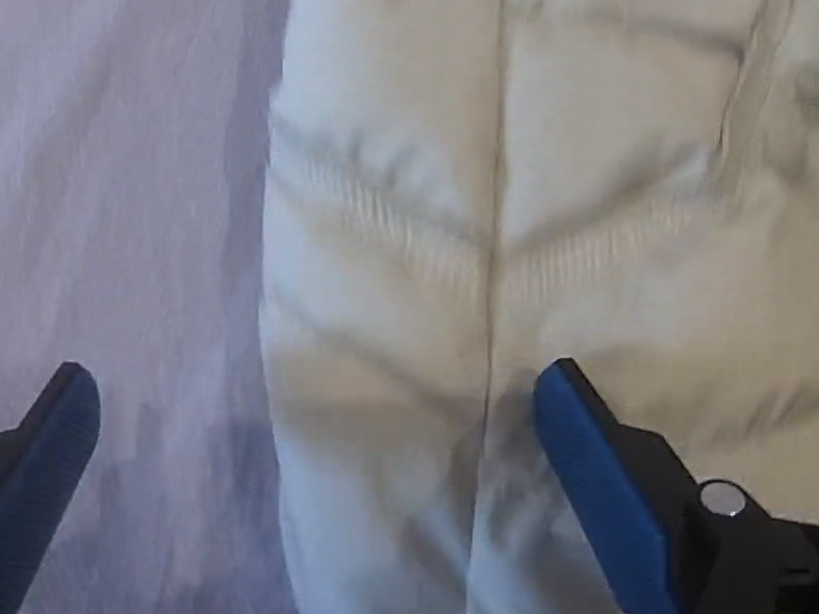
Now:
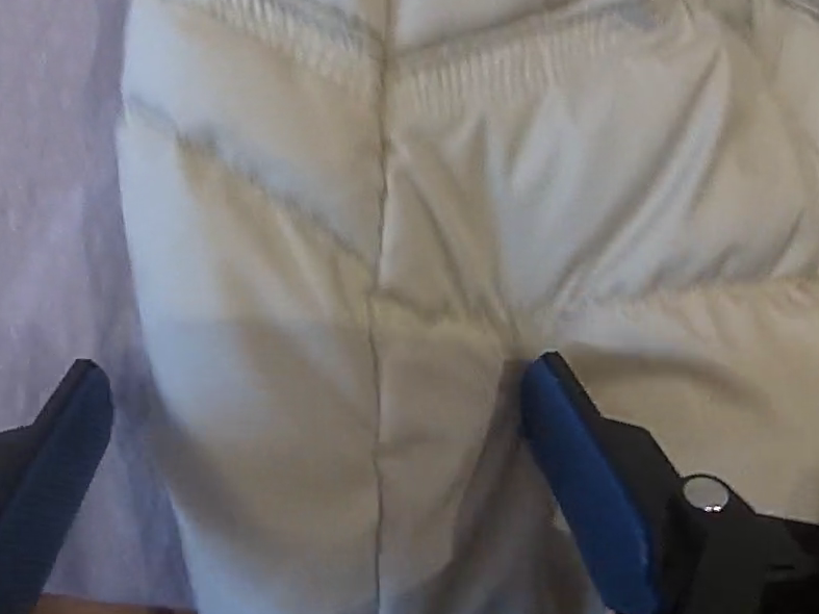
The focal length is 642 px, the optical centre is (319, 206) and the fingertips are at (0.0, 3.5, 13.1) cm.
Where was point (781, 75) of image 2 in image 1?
out of view
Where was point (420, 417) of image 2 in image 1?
[503, 533]
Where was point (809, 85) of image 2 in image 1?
out of view
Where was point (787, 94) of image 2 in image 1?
out of view
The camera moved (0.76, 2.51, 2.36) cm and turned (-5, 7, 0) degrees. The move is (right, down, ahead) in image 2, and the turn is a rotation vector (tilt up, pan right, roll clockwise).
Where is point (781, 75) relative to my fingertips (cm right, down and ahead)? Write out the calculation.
Same point in image 1: out of view, so can't triangulate
Estimated depth ≈ 14.0 cm
Right of the camera ≈ 12.7 cm
Down from the camera ≈ -3.6 cm
Offset = (right, down, depth) - fingertips = (12.7, -3.6, 14.0) - (0.0, 3.5, 13.1) = (12.7, -7.1, 0.9) cm
Would closing now pinch that exact spot? no
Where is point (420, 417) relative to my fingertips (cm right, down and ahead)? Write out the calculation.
Same point in image 1: (503, 533)
Lens distortion: too large to triangulate
Estimated depth ≈ 9.9 cm
Right of the camera ≈ 1.6 cm
Down from the camera ≈ 3.4 cm
Offset = (right, down, depth) - fingertips = (1.6, 3.4, 9.9) - (0.0, 3.5, 13.1) = (1.6, -0.1, -3.2) cm
Would closing now pinch that exact spot? maybe
